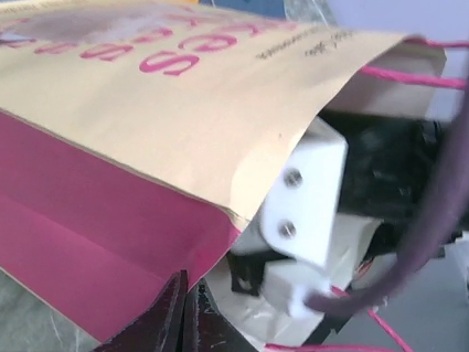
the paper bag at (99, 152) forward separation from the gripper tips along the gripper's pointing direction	0.022 m
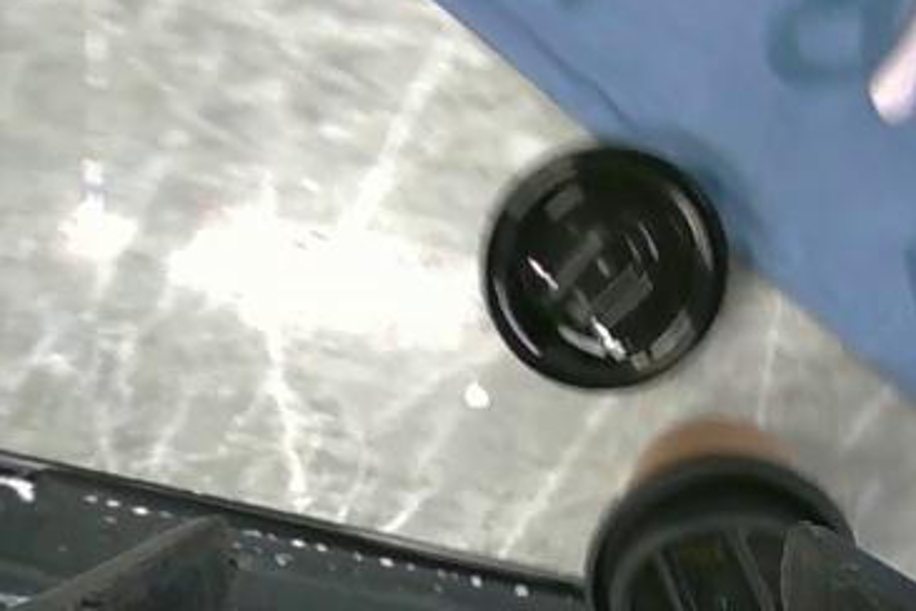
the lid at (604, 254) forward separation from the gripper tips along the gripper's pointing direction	0.203 m
